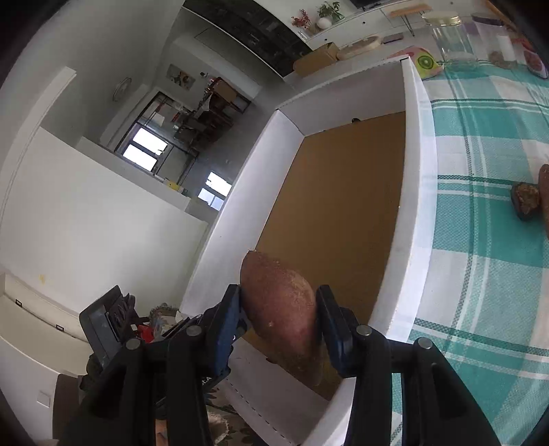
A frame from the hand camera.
The long brown sweet potato near 281,309 lies at roughly 9.6 cm from the camera.
Checking the spot at 266,406 against the spot at 345,206, the one with less depth is the spot at 266,406.
The spot at 365,181 appears at a camera distance of 27.6 cm.
Comparing the spot at 219,65 and the spot at 344,302, the smaller distance from the camera belongs to the spot at 344,302.
Looking through the camera, the spot at 176,215 is about 186.5 cm away.
As far as I can tell, the spot at 127,94 is 300.6 cm from the camera.
The spot at 127,94 and the long brown sweet potato near 281,309 are 548.8 cm apart.
